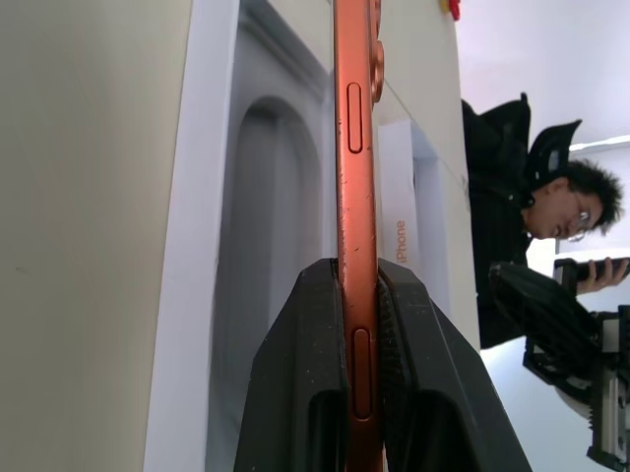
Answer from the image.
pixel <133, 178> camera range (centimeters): 11.2
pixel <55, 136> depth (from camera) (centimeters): 9.4
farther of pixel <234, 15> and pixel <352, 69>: pixel <234, 15>
